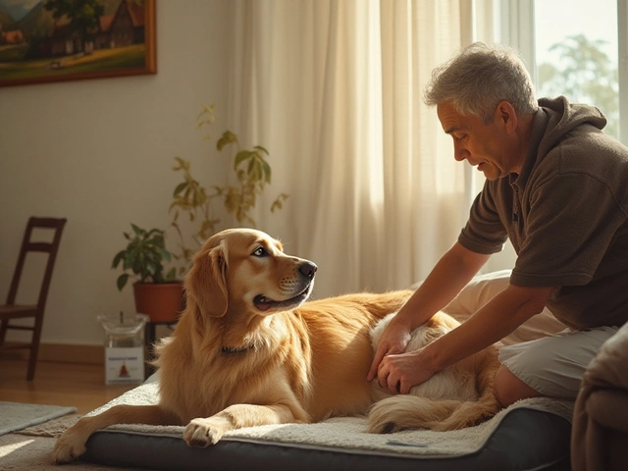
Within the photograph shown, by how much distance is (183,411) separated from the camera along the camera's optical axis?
1.99 meters

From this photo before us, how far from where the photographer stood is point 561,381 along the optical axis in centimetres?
169

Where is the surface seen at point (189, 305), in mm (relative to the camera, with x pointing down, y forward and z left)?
(199, 2025, 351)

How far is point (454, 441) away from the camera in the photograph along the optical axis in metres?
1.65

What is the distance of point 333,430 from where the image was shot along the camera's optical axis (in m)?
1.81

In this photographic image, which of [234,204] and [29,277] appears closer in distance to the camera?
[234,204]

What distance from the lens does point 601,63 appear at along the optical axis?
322cm

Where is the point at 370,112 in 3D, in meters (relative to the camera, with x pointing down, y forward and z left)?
(-0.61, 3.54, -0.28)

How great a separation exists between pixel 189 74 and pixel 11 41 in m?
1.24

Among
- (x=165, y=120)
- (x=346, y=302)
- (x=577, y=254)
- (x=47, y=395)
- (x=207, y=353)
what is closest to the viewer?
(x=577, y=254)

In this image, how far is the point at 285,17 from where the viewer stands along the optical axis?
3693 mm

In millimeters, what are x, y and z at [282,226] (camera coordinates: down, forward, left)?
(-49, 3727, 166)

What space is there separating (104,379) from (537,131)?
2.66 meters

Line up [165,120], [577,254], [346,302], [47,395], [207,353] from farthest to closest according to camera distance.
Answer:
[165,120], [47,395], [346,302], [207,353], [577,254]

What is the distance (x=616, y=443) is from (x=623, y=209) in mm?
562

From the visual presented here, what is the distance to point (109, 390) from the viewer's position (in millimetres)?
3391

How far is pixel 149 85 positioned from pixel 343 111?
1234 millimetres

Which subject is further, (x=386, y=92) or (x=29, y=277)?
(x=29, y=277)

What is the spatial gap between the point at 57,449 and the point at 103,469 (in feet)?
0.48

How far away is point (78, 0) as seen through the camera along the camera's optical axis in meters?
4.16

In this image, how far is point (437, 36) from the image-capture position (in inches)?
132

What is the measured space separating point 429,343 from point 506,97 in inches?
28.3

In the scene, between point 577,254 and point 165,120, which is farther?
point 165,120
